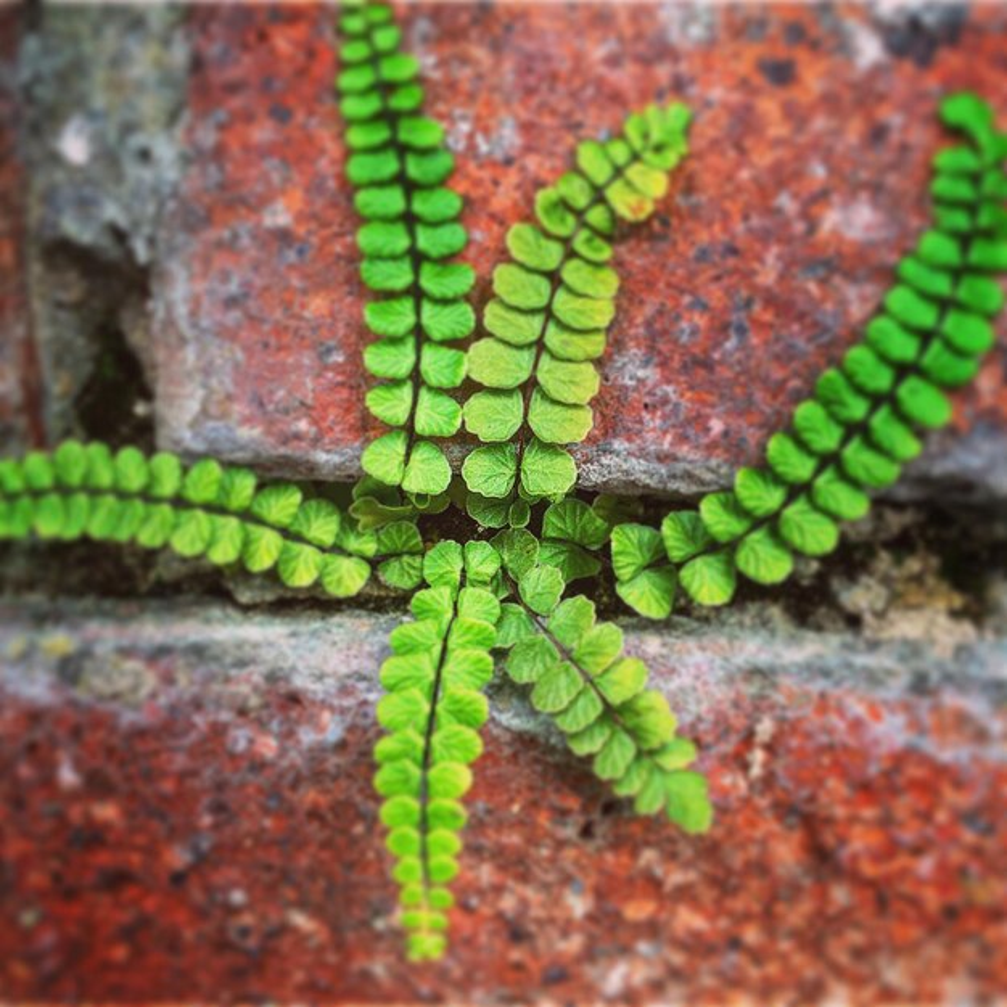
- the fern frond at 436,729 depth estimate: 5 inches
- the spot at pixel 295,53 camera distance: 5 inches
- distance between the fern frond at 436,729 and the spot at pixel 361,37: 3 inches
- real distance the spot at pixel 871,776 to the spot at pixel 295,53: 4 inches
